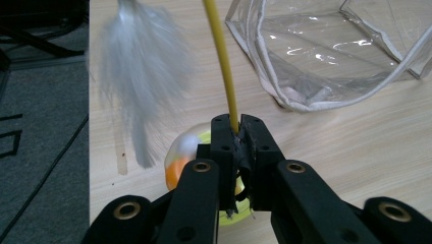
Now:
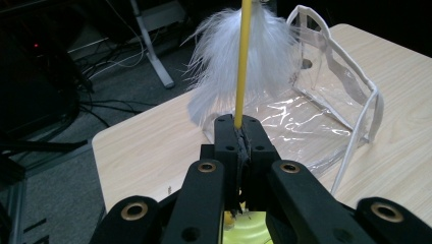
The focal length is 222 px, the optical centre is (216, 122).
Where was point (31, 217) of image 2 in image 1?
[7, 108]
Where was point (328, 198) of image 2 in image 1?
on the gripper
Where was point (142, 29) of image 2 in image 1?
out of view
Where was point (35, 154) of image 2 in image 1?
[24, 49]
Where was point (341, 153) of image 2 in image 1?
[384, 79]
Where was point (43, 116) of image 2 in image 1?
[41, 12]
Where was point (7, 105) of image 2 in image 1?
out of view
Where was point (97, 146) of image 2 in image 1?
[95, 4]
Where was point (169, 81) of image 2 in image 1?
hidden
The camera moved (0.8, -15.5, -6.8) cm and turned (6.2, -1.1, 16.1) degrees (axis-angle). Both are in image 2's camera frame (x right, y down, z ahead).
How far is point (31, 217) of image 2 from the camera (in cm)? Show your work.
In image 1: (7, 108)
Lens distortion: small
Corrected for the turn = (7, 108) rotated by (-6.2, 1.1, -16.1) degrees = (20, 189)
Disparity in y = 189 - 217 = -28 px
Pixels from centre = 189 - 122 = 67 px
Depth = (focal length · move down - pixels from centre · move ahead) / disparity = (222 · (-15.5) - 67 · (-6.8)) / (-28) = (-3441 - (-455.6)) / (-28) = -2985.4 / (-28) = 106.6 cm
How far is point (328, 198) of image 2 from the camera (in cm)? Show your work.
In image 1: it moves with the camera, so can't triangulate
Depth ≈ 5.8 cm
